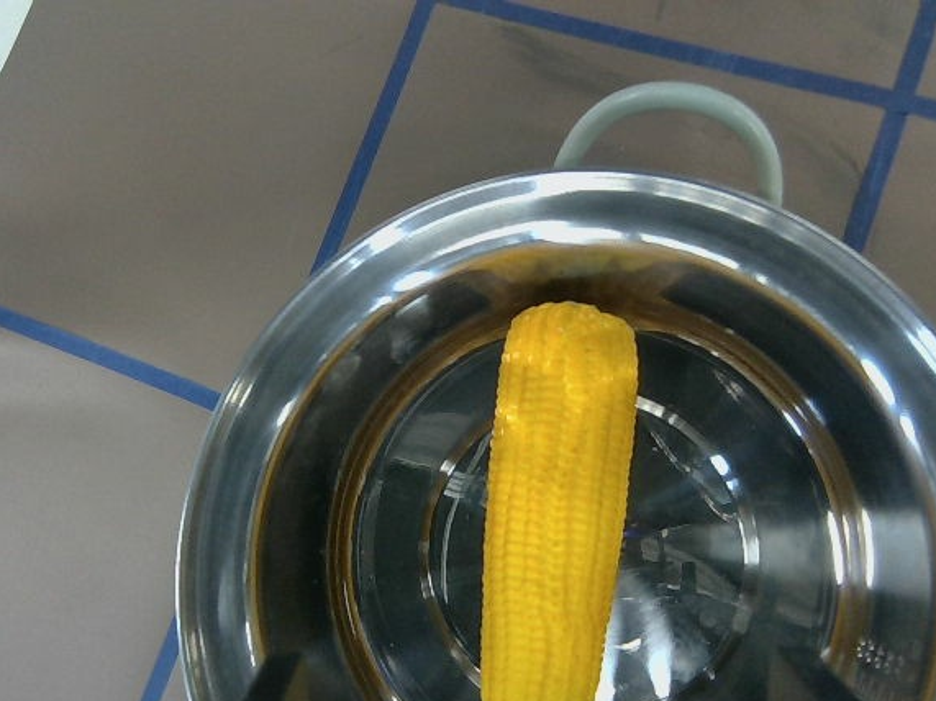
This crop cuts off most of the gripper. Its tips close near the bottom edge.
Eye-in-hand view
Question: Is the corn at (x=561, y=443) less than 6 centimetres from where the fingers end?
Answer: No

Question: Project the fingertip-to-pot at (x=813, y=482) vector onto the approach axis: how long is it? A rough figure will do.
Answer: About 11 centimetres

Question: how much do we translate the arm in the plane normal to the approach direction to target the pot
A rough figure will do.
Answer: Right: 11 centimetres / up: 2 centimetres

